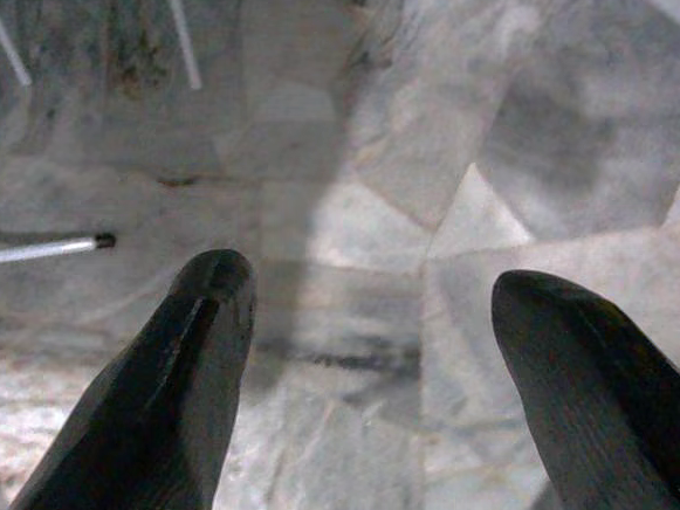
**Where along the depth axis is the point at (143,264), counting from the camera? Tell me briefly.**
It's roughly 32.1 in from the lens.

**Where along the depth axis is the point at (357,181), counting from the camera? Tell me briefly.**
It's roughly 31.5 in from the lens.

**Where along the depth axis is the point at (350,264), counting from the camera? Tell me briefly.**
It's roughly 29.8 in from the lens.

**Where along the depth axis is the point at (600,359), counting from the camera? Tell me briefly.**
It's roughly 2.6 in from the lens.

